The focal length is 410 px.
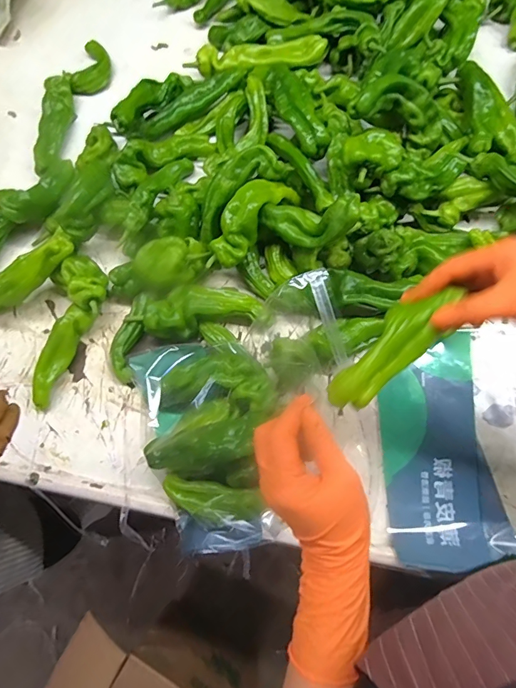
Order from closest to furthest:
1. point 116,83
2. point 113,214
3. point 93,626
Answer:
point 113,214 → point 116,83 → point 93,626

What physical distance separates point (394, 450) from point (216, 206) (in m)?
0.376

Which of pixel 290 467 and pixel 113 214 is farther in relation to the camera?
pixel 113 214

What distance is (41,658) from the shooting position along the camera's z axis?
1199 millimetres

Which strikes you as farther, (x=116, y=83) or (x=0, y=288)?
(x=116, y=83)

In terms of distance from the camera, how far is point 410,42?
63.2 centimetres

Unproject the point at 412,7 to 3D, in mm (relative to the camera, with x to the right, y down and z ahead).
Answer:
(225, -487, 601)

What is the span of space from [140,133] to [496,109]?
497 mm

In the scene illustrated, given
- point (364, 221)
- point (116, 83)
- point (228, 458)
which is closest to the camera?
point (228, 458)

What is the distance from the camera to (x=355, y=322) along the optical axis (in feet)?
1.695

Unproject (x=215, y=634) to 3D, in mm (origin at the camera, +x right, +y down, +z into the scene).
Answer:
(-127, 875, 1251)

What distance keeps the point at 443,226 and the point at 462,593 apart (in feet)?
1.415

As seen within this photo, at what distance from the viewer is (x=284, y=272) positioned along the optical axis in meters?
0.539

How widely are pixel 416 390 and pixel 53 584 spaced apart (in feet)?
3.865

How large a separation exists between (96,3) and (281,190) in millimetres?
544

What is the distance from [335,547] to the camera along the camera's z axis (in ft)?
0.989

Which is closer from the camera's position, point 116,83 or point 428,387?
point 428,387

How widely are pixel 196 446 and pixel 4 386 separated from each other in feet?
0.962

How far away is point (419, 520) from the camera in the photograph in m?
0.481

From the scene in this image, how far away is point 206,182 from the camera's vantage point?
57.6cm

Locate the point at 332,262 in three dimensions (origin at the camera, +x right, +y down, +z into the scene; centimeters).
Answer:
(9.6, -10.5, 53.5)

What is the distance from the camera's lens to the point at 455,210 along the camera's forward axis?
1.773ft

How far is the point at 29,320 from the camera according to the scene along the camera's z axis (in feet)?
1.866
